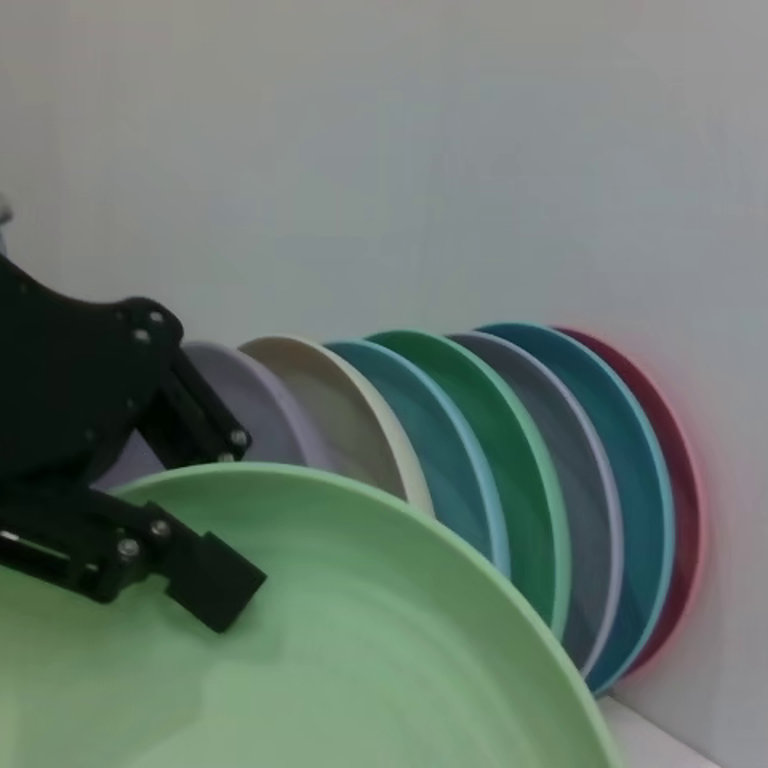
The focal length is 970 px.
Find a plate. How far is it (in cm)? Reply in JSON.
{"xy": [511, 440], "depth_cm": 39.0}
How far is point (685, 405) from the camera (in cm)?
46.1
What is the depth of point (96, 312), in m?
0.24
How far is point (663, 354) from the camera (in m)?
0.47
